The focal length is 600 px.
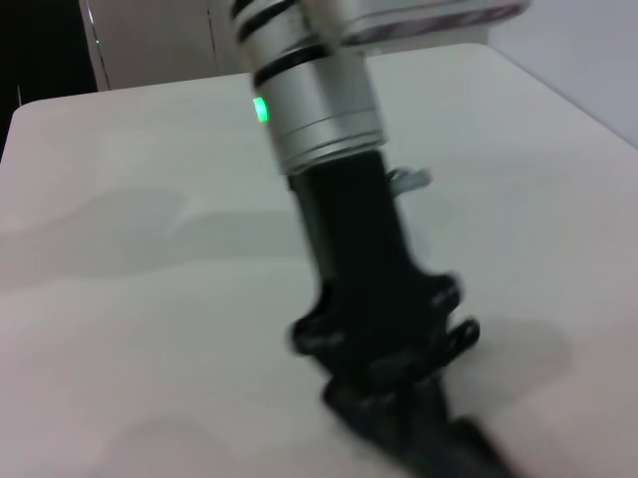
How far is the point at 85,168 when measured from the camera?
1.861 feet

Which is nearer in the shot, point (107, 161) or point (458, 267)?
point (458, 267)

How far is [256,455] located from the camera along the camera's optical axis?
33.3 cm

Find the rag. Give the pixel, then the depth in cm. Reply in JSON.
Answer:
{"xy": [439, 442], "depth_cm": 28.9}

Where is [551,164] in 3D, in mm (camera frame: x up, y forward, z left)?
(70, 560, -208)

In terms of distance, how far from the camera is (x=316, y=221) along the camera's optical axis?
0.28 meters

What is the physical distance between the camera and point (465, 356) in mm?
385

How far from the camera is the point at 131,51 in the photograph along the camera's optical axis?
1.66 meters

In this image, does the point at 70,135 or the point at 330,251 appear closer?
the point at 330,251

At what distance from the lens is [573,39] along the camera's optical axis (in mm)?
628

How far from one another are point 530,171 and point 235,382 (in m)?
0.34

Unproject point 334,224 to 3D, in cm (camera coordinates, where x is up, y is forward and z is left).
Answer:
(0.7, 28.1, -0.4)

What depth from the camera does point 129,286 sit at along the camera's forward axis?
1.445 feet

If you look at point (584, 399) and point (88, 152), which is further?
point (88, 152)

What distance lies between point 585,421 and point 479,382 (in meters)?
0.06

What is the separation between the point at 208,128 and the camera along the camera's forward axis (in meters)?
0.63

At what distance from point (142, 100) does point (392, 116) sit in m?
0.28

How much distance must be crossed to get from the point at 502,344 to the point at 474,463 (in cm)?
12.4
